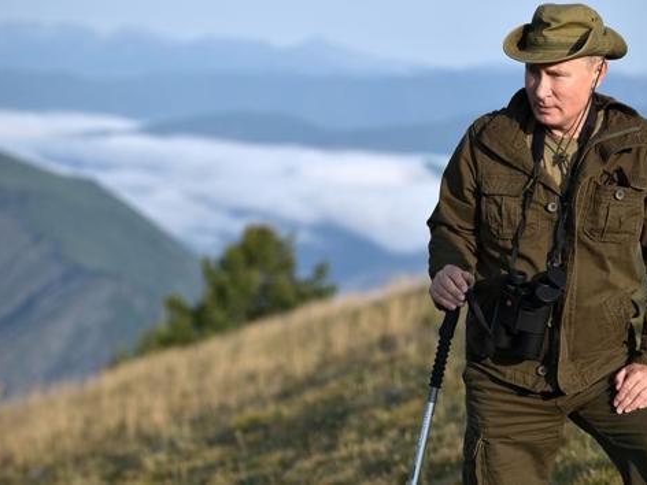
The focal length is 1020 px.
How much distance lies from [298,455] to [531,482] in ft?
14.6

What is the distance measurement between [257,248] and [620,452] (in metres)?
40.4

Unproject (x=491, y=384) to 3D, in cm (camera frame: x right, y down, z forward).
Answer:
(64, 54, 385)

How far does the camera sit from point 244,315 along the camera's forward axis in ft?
139

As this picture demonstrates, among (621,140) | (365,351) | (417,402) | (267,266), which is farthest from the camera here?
(267,266)

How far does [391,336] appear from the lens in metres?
12.0

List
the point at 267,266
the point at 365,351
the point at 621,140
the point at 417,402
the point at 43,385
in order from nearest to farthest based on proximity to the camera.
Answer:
the point at 621,140, the point at 417,402, the point at 365,351, the point at 43,385, the point at 267,266

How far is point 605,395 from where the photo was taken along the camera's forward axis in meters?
3.79

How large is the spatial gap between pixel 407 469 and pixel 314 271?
3921 centimetres

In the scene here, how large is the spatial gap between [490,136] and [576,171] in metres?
0.35

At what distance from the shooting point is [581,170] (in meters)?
3.61

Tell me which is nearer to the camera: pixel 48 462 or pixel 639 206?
pixel 639 206

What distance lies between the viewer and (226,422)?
10.2m

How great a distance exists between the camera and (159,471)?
913cm

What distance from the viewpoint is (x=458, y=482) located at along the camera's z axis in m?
5.94

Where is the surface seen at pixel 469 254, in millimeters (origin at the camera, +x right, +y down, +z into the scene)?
(559, 45, 3874)

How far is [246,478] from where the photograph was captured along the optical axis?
7.77 m

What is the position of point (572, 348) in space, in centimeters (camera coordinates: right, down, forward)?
(92, 39, 373)

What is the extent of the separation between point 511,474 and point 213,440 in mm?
6273

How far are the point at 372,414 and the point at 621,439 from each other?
4.61 metres

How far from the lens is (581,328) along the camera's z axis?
3.73 meters

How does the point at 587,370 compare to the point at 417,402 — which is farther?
the point at 417,402

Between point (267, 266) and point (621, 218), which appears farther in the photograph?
point (267, 266)
